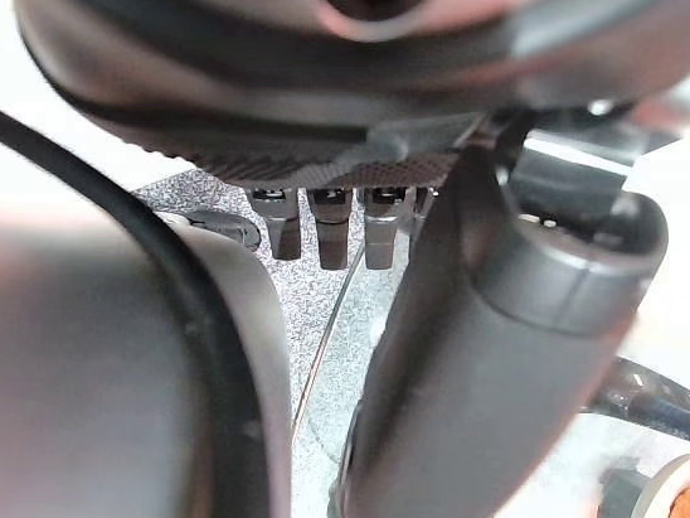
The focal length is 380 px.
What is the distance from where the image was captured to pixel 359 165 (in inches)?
2.78

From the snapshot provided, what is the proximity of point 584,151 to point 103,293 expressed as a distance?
8.6 cm

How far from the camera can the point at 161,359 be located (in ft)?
0.235

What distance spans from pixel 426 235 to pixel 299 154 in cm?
2.6

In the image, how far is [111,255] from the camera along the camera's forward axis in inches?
3.15

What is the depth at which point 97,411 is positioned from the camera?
6.1 centimetres

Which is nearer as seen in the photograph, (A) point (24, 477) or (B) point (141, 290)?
(A) point (24, 477)

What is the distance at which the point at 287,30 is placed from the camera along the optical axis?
0.050 m

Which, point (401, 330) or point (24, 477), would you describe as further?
point (401, 330)

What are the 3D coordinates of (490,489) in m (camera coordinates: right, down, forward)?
(0.031, 0.049, 0.078)

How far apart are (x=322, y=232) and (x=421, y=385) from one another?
0.341 ft

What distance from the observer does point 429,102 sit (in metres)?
0.054

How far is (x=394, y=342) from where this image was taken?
7.7 cm

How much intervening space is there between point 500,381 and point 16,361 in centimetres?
7.9

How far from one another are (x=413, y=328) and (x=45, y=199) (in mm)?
86

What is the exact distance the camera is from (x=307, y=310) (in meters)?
0.695

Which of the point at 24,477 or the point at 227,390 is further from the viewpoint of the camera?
the point at 227,390

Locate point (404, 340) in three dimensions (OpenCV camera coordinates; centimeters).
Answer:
(1.2, 1.6, 7.3)

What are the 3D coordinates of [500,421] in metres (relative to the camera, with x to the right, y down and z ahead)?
(0.029, 0.030, 0.068)

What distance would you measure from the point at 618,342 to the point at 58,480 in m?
0.088

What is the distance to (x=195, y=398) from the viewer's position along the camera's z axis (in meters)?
0.071
